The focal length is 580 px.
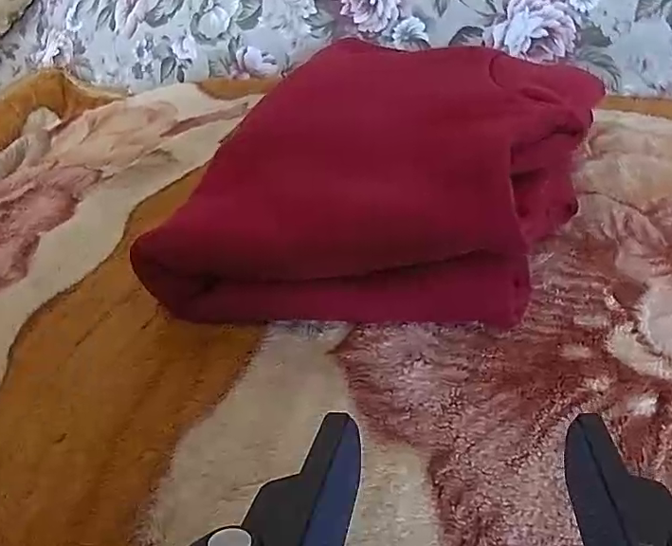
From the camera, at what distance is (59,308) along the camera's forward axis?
11.74 inches

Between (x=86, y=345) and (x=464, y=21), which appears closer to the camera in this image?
(x=86, y=345)

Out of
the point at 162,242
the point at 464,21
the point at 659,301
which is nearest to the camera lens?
the point at 659,301

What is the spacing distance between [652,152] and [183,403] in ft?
0.96

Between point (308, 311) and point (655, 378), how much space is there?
0.14m

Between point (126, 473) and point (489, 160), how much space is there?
0.18 m

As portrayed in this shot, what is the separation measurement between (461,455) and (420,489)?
1.8 cm

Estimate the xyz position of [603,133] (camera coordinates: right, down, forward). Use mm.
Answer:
(172, -94, 348)

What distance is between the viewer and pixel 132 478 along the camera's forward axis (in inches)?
7.97

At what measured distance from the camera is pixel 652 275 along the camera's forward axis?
0.22 meters

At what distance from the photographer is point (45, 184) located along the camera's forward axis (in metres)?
0.44

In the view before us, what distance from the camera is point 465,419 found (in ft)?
0.63

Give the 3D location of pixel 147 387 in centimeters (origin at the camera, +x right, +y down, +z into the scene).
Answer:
(-8.1, 4.7, 23.7)

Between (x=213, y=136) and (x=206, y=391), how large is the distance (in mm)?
282

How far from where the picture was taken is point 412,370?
0.701 ft

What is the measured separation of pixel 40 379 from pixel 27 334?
4.1cm

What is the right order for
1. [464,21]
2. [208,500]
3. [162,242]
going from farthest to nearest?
[464,21], [162,242], [208,500]

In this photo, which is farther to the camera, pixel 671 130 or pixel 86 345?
pixel 671 130

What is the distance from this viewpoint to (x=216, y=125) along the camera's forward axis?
47.7 cm

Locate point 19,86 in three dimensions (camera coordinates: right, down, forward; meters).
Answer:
(-0.411, -0.229, 0.638)

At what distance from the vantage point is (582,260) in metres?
0.24

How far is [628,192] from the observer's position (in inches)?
10.88

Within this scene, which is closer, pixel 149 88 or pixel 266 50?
pixel 266 50
